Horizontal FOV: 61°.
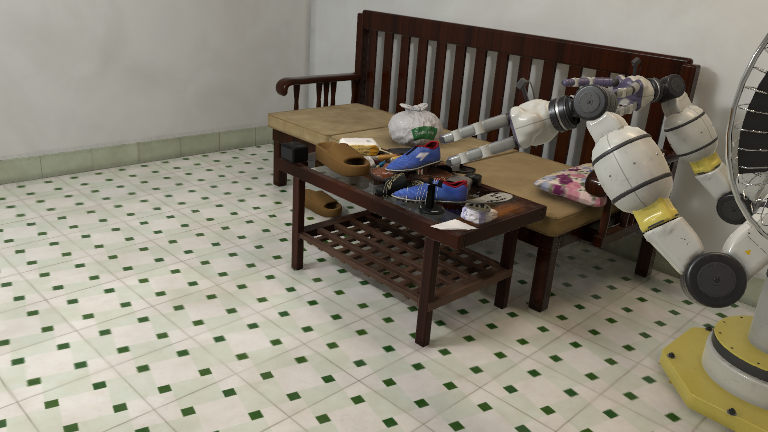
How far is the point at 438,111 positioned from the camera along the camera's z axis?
3.338 metres

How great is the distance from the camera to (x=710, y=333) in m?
2.052

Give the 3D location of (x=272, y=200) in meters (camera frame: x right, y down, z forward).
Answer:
(-0.549, -0.076, 3.227)

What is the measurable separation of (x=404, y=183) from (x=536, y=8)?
4.298 feet

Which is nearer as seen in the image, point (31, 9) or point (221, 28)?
point (31, 9)

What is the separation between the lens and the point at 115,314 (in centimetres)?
214.0

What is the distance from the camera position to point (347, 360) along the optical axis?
6.516 ft

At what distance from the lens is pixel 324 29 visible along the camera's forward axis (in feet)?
13.231

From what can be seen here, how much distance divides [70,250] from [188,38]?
5.020ft

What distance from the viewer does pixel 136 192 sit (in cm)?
320.0

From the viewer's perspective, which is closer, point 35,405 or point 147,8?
point 35,405

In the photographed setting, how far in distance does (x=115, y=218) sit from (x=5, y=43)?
982 millimetres

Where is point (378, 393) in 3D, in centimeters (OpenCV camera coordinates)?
(-1.5, 49.9, 184.5)

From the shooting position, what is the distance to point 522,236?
7.613ft

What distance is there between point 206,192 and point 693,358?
7.505 feet

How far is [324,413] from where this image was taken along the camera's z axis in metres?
1.748

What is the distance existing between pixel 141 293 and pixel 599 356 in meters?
1.556

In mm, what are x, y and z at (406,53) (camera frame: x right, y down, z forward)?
(117, -847, 3418)

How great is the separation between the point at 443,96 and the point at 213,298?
1.731 metres

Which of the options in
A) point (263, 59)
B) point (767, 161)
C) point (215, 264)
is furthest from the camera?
point (263, 59)

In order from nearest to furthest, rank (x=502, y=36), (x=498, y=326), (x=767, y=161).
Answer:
(x=767, y=161) < (x=498, y=326) < (x=502, y=36)

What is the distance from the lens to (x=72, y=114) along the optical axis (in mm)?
3303
